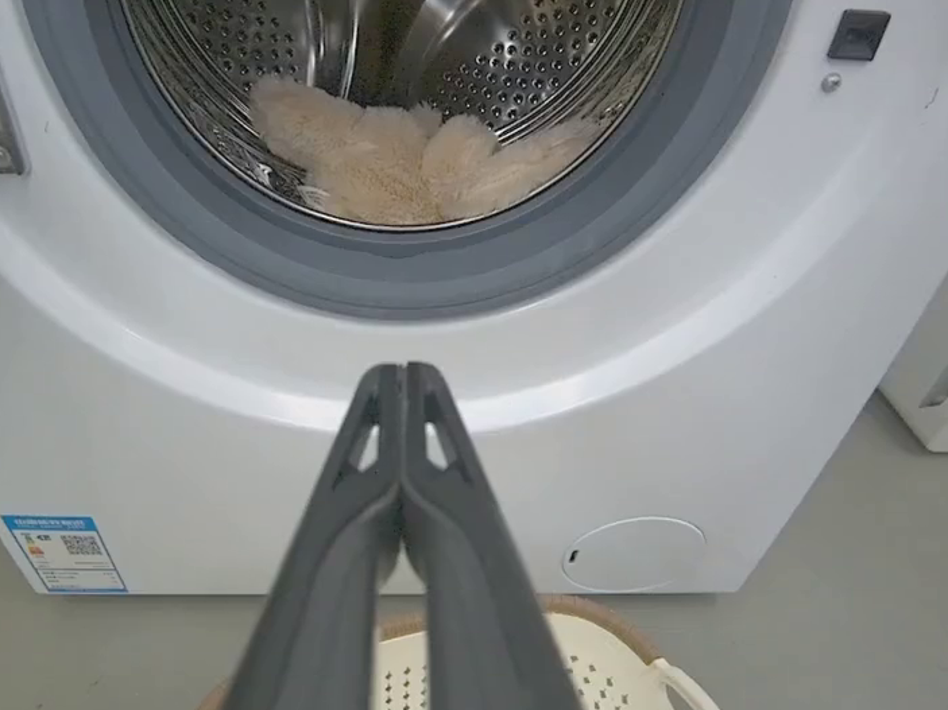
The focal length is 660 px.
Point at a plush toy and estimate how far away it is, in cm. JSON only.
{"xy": [406, 170], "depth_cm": 47.1}
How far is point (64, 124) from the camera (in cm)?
32.3
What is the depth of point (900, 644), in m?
0.572
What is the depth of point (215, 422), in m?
0.422
